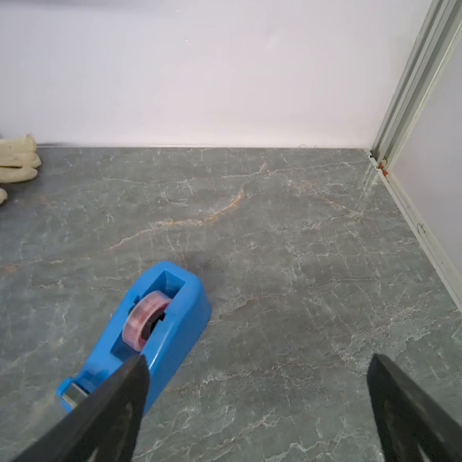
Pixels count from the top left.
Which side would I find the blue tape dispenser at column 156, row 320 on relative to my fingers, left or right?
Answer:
left
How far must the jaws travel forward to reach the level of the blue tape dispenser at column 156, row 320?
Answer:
83 millimeters
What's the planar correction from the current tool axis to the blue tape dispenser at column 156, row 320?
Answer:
left by 77 millimeters, down by 61 millimeters
